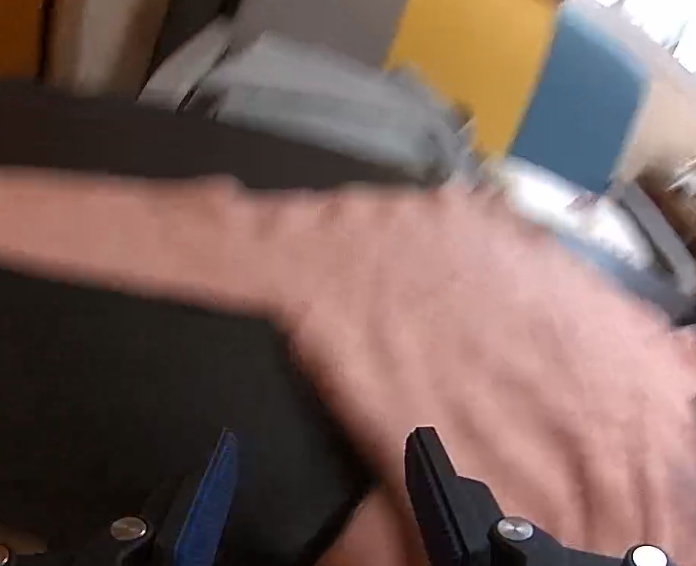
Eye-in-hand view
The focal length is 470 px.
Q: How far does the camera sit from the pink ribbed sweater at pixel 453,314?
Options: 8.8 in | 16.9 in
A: 16.9 in
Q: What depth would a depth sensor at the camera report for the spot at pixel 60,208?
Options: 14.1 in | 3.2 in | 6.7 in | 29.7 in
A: 14.1 in
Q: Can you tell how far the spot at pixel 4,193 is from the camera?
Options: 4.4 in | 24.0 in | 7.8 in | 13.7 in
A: 13.7 in
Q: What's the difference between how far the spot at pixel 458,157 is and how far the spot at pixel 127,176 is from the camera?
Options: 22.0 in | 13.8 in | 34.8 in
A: 22.0 in
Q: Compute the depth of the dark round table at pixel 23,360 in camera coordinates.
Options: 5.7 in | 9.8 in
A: 9.8 in
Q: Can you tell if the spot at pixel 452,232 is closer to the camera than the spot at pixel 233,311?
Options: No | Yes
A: No
